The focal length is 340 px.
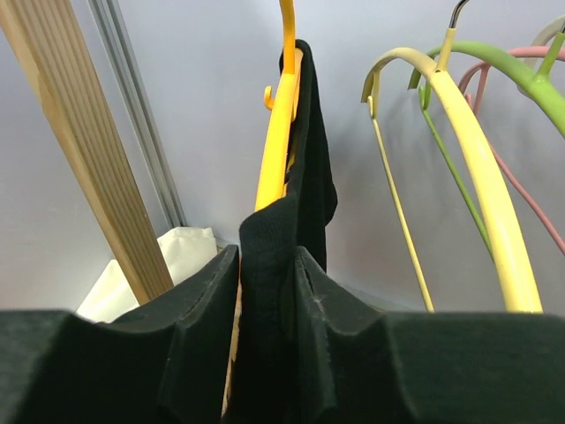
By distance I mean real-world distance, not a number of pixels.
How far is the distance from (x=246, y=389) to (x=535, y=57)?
0.290 meters

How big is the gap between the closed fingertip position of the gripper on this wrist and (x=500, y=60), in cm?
17.7

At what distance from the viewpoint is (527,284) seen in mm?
116

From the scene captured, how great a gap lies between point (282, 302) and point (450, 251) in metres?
0.477

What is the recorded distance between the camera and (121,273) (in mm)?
688

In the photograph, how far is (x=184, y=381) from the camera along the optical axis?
65mm

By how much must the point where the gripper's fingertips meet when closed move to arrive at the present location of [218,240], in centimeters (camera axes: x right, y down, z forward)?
(-13.6, 5.2, 64.8)

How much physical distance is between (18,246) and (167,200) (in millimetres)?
302

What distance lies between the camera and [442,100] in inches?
6.75

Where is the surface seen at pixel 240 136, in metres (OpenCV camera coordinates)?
(-0.067, -0.124, 0.582)

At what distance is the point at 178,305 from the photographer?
0.083 meters

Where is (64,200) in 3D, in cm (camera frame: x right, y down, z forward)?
(-36.6, -1.5, 57.6)

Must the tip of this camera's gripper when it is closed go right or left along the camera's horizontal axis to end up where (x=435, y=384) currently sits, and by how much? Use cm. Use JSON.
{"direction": "right", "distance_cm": 2.0}

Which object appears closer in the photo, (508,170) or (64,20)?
(64,20)

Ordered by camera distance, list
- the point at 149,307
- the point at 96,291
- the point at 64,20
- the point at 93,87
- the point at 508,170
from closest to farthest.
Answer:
the point at 149,307 < the point at 64,20 < the point at 93,87 < the point at 508,170 < the point at 96,291

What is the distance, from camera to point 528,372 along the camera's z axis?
31 millimetres

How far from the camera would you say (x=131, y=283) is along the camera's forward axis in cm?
35.0

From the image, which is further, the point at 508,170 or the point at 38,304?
the point at 38,304

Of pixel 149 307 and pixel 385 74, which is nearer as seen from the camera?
pixel 149 307

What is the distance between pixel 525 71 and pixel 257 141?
1.408 feet

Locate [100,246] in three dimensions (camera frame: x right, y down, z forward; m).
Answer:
(-0.352, 0.071, 0.668)

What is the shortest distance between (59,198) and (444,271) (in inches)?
25.26

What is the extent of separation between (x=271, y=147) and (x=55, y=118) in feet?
0.587

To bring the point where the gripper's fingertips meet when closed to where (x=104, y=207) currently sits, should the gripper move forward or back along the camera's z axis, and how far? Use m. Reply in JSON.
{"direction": "forward", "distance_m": 0.139}

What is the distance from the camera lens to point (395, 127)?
1.457ft

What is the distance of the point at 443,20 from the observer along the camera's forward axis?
353 mm

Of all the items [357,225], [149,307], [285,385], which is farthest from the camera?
[357,225]
